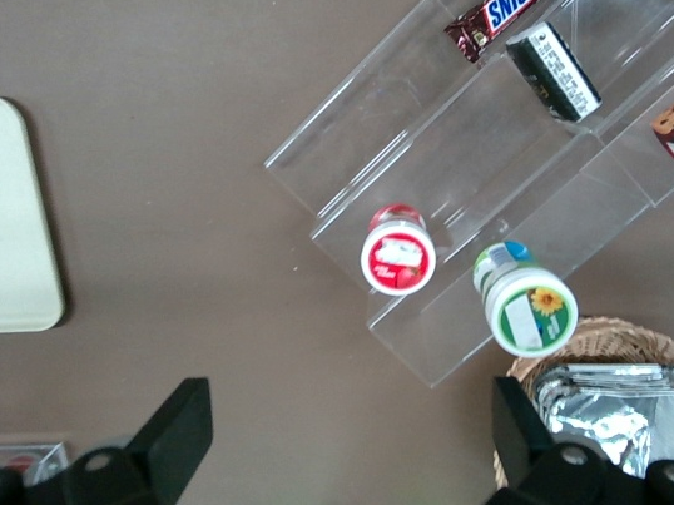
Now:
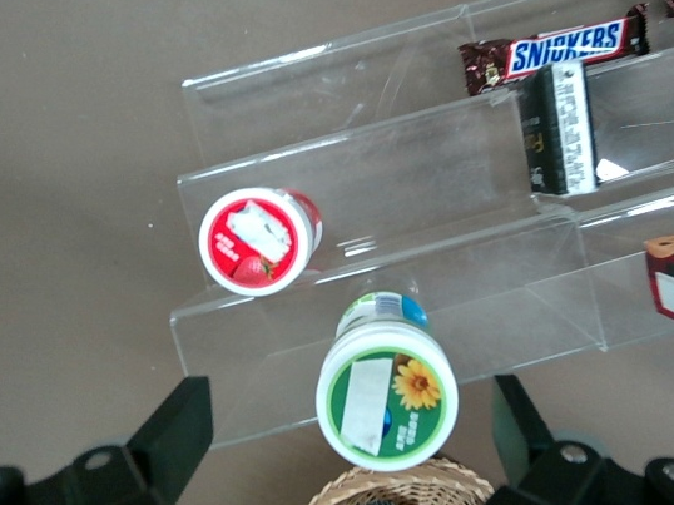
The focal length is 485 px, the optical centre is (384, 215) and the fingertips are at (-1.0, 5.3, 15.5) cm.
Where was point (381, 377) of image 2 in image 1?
[524, 307]
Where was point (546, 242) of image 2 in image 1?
[581, 159]
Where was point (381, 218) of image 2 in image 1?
[458, 191]
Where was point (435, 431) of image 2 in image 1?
[569, 319]
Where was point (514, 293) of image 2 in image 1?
[575, 203]
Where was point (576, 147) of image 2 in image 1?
[572, 83]
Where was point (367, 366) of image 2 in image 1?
[514, 305]
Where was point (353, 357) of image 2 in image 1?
[503, 304]
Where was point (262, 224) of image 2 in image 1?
[398, 248]
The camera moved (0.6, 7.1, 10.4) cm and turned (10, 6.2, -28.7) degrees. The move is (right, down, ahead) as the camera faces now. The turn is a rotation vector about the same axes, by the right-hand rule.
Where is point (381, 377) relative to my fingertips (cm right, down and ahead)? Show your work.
In image 1: (524, 307)
Lens distortion: small
Without the rotation = (524, 307) rotated by (-10, -6.2, 28.7) degrees = (393, 439)
Shift in y = 439 - 377 = 62 px
Pixels from centre = 439 - 215 = 224 px
Depth = (focal length * move down - pixels from centre * move ahead) / shift = (485 * 7.1 - 224 * 10.4) / 62 = (3443.5 - 2329.6) / 62 = 1113.9 / 62 = 18.0 cm
Right of the camera = (x - centre x) * depth / focal length = (381 - 384) * 18.0 / 485 = -0.1 cm
Down from the camera = (y - centre y) * depth / focal length = (377 - 215) * 18.0 / 485 = 6.0 cm
From the fingertips = (right, down, depth) - fingertips = (-0.1, 6.0, 18.0) - (-1.0, 5.3, 15.5) = (0.9, 0.7, 2.5) cm
Would the fingertips close on that exact spot? no
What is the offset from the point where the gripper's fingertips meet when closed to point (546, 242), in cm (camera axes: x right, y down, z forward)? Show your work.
In image 1: (581, 159)
Lens distortion: small
Without the rotation = (581, 159) rotated by (-10, -6.2, 28.7) degrees = (508, 327)
Shift in y = 327 - 242 = 85 px
Pixels from centre = 327 - 215 = 112 px
Depth = (focal length * move down - pixels from centre * move ahead) / shift = (485 * 7.1 - 112 * 10.4) / 85 = (3443.5 - 1164.8) / 85 = 2278.7 / 85 = 26.8 cm
Right of the camera = (x - centre x) * depth / focal length = (546 - 384) * 26.8 / 485 = 9.0 cm
Down from the camera = (y - centre y) * depth / focal length = (242 - 215) * 26.8 / 485 = 1.5 cm
From the fingertips = (right, down, depth) - fingertips = (9.0, 1.5, 26.8) - (-1.0, 5.3, 15.5) = (10.0, -3.8, 11.3) cm
Would the fingertips close on that exact spot? no
